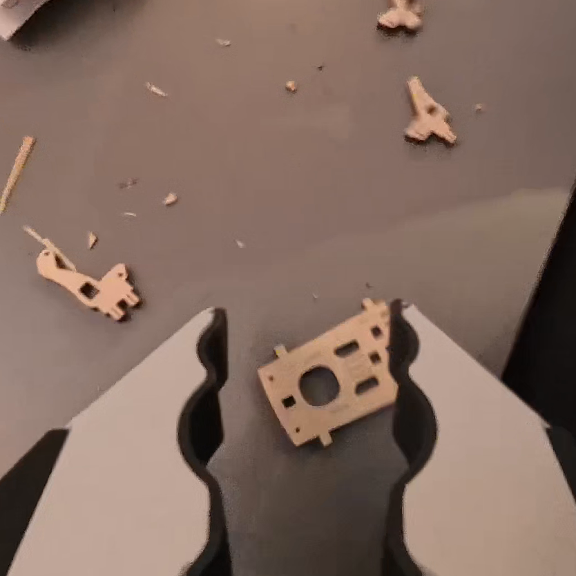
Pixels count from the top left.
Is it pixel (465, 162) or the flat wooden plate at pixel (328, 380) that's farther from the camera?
Pixel (465, 162)

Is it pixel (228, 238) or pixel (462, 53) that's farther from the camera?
Pixel (462, 53)

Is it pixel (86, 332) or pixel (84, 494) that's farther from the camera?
Pixel (86, 332)

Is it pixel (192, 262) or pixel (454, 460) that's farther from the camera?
Pixel (192, 262)

